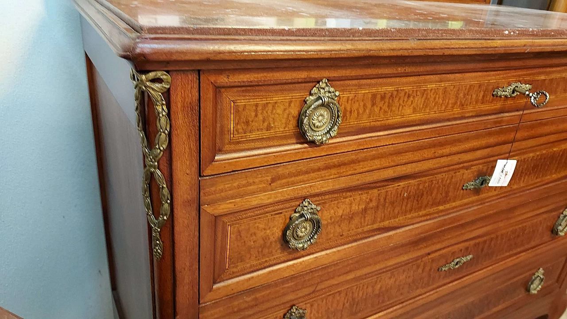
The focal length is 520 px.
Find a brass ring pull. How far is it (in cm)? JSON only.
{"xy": [320, 114], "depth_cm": 71.4}
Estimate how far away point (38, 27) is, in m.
1.037
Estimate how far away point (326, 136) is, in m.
0.732
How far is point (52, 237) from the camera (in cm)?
121.5
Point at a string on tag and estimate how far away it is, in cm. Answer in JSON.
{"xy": [518, 128], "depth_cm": 97.1}
